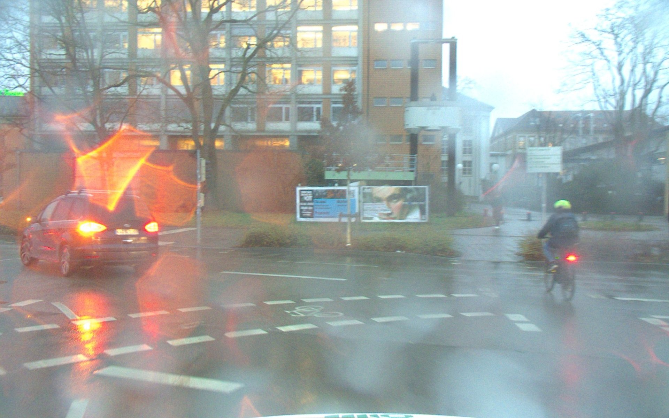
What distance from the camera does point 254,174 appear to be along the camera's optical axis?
44628 mm

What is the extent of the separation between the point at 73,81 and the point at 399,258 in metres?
19.6

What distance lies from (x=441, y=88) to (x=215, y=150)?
1110 inches

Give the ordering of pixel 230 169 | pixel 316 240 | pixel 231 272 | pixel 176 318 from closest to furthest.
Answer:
pixel 176 318 < pixel 231 272 < pixel 316 240 < pixel 230 169

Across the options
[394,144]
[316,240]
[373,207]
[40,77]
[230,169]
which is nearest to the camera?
[316,240]

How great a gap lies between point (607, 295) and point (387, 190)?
739 inches

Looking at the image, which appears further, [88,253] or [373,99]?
[373,99]

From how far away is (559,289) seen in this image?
988 cm

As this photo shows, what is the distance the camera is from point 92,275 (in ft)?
36.9

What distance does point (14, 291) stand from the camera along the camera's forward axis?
33.2 ft

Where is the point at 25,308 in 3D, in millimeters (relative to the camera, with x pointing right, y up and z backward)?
(-4804, -1493, -8604)

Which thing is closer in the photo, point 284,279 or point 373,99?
point 284,279

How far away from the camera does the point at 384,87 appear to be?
187 ft

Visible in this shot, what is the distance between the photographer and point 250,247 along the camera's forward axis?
20.3 m

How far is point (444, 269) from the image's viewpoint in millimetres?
18152

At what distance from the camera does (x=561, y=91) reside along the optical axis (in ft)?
152

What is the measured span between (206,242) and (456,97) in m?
19.9

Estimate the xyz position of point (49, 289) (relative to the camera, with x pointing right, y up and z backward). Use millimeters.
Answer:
(-5403, -1489, -10457)

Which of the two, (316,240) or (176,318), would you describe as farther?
(316,240)

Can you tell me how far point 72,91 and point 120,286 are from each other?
19671mm

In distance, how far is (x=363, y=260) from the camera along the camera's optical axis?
19.0 m

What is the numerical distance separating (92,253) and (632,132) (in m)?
44.5

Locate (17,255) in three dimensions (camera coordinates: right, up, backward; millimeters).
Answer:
(-6909, -1022, -12056)
